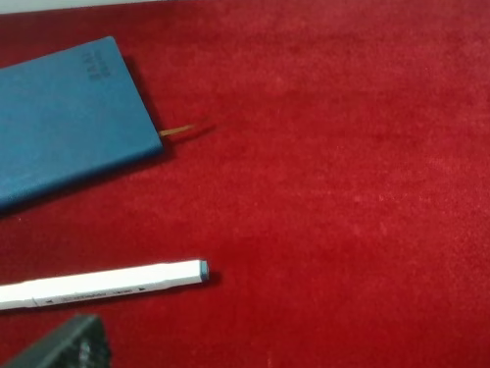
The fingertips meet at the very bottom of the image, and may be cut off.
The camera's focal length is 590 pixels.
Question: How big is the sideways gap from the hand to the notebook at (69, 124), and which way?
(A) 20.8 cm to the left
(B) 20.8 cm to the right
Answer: A

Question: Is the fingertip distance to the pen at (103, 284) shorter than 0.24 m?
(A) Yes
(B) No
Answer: B

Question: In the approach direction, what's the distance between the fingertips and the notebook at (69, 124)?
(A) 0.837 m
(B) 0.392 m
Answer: B

